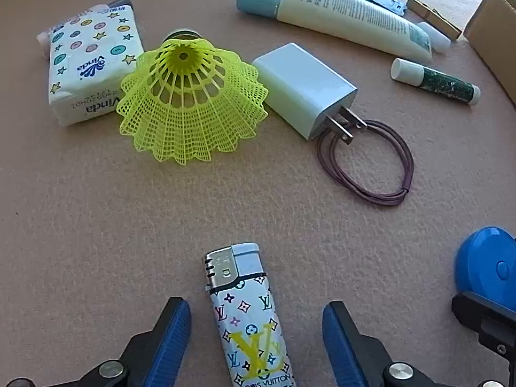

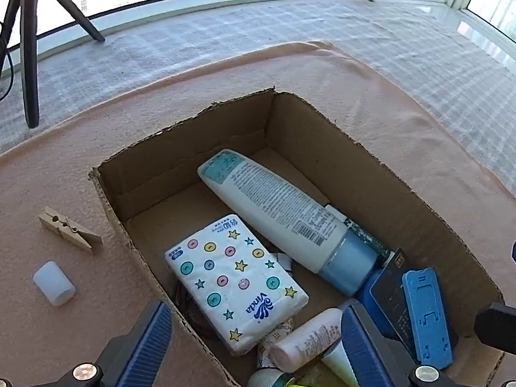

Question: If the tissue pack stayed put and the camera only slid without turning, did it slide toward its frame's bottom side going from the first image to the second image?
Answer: No.

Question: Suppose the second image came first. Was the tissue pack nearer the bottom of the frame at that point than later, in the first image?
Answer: Yes.

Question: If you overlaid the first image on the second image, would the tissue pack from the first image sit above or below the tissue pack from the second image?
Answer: Above.

